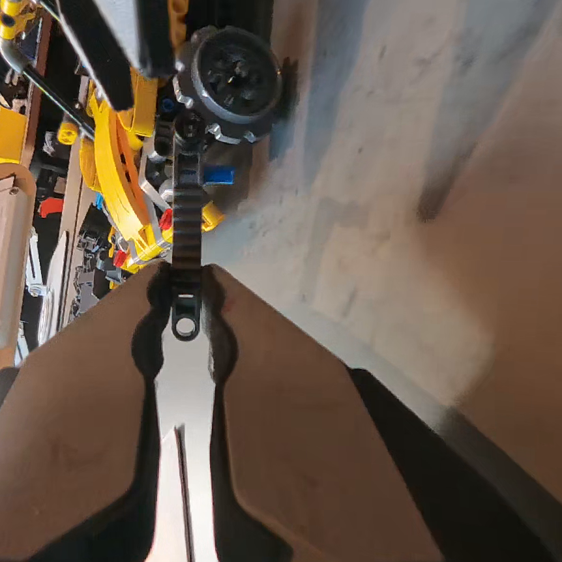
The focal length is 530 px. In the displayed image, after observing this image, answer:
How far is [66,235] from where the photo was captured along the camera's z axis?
645 millimetres

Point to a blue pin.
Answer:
(218, 175)

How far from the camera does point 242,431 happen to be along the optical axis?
0.266 ft

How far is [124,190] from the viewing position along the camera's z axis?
20.1 centimetres

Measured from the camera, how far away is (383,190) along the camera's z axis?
0.138 m

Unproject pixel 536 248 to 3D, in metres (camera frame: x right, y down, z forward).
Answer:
(0.042, -0.005, 0.101)

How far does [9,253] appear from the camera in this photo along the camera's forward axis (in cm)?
55.3

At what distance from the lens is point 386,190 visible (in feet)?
0.448

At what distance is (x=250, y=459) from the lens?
77mm

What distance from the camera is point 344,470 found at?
7.7cm
